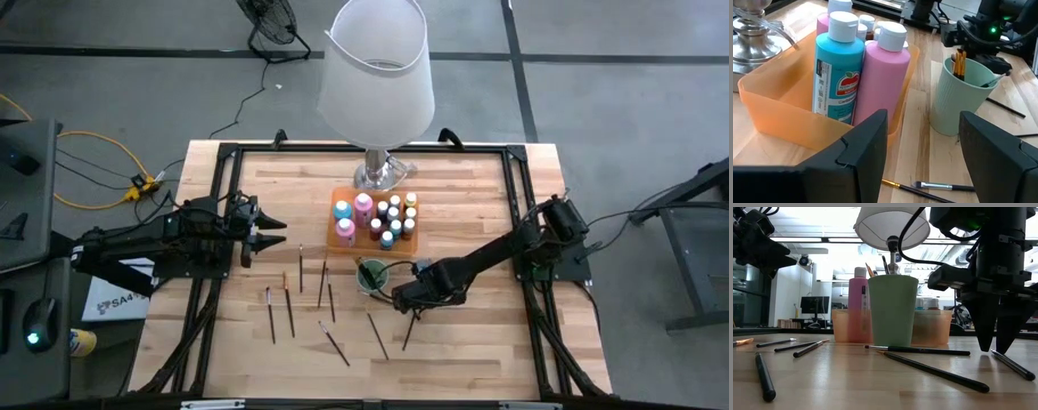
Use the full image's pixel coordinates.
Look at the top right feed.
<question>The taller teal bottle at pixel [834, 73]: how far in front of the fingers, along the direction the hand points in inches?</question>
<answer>About 5.5 in.</answer>
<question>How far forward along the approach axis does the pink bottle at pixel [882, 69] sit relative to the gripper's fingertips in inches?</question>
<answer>Something like 5.6 in.</answer>
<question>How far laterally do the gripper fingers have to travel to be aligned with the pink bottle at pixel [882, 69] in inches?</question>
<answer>1.3 in left or so.</answer>
